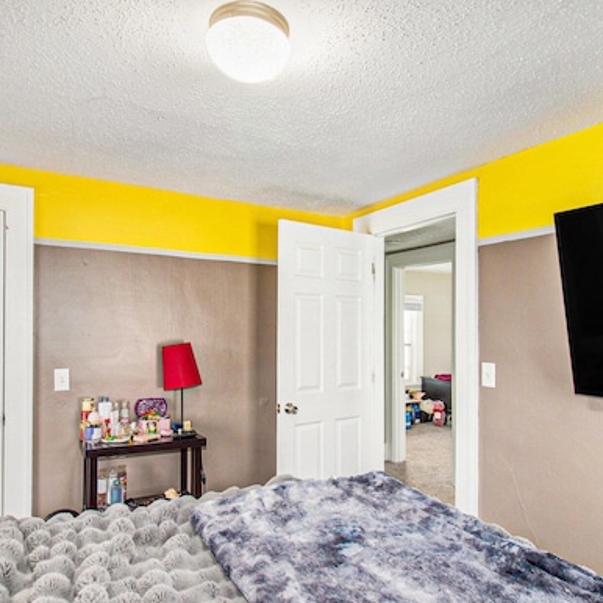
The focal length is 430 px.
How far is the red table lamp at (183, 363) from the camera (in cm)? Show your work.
Endpoints: (181, 342), (181, 390)
Physical span ≈ 31.1 cm
Span in the image = 390 − 342 = 48 px
Distance from the camera = focal length × physical span / span in the image = 430 × 31.1 / 48 = 278.6 cm
